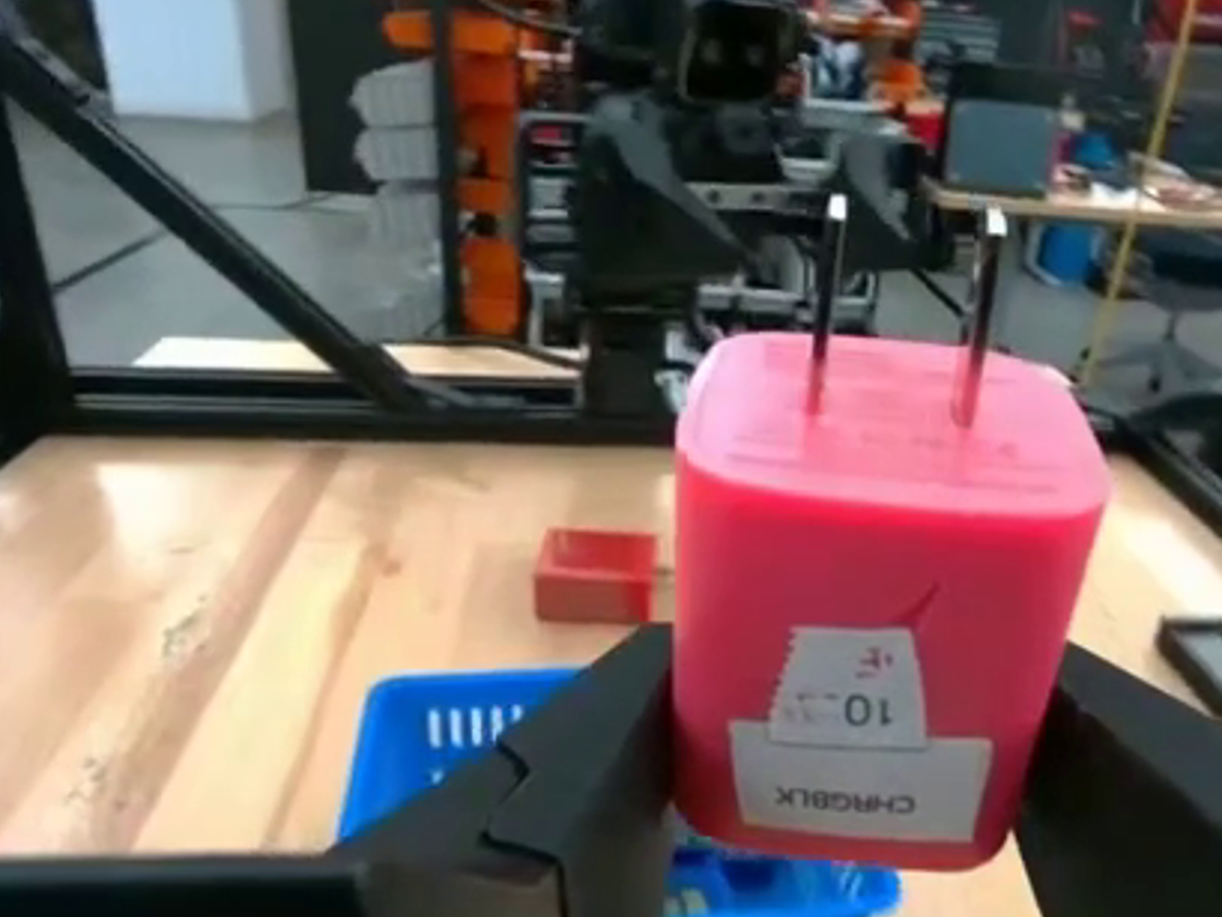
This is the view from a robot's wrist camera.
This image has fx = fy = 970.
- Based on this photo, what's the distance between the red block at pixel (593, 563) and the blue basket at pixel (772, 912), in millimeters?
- approx 225mm
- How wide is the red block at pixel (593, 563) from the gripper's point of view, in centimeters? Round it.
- I'd put it at 5cm.
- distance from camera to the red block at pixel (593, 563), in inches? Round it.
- Its depth is about 18in.
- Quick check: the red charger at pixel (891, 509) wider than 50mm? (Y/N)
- N
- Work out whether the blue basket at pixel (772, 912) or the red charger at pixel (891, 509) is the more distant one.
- The blue basket sits farther back.
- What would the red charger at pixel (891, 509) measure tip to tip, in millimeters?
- Somewhere around 46mm.
